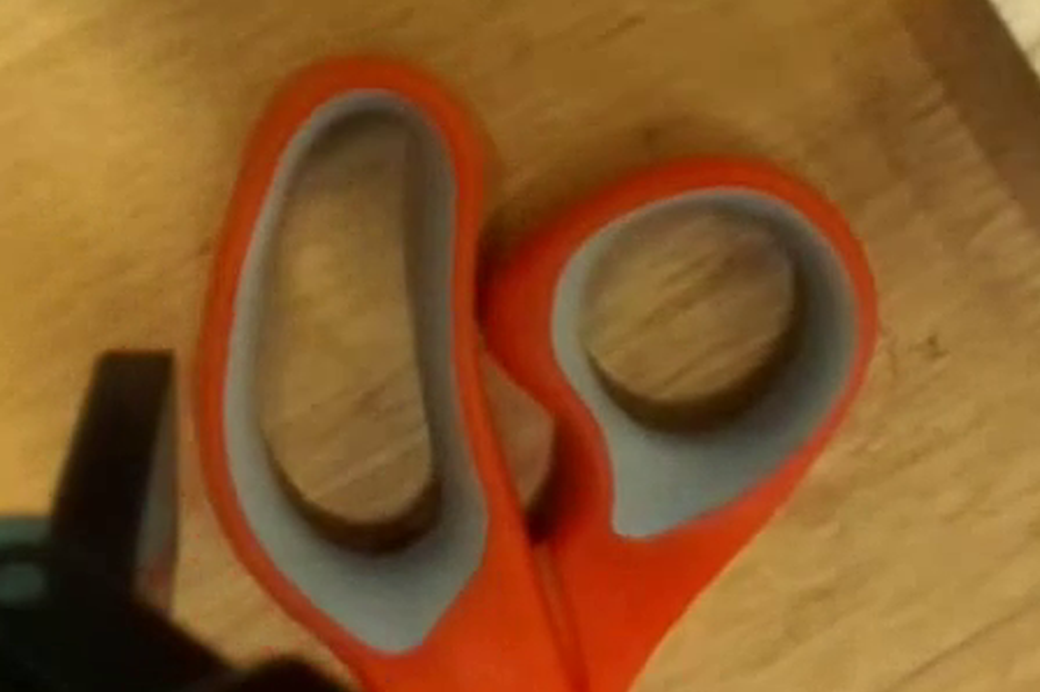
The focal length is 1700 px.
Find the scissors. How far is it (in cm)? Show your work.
Pixel: (490, 625)
Opposite edges: (233, 198), (739, 548)
Size in pixels = sqrt((739 - 233)^2 + (548 - 198)^2) = 615 px
Physical size: about 7.6 cm
Distance = focal length * physical size / size in pixels = 1700 * 7.6 / 615 = 21.0 cm
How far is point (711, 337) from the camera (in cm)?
21.3
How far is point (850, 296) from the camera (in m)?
0.204
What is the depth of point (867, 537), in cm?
22.1
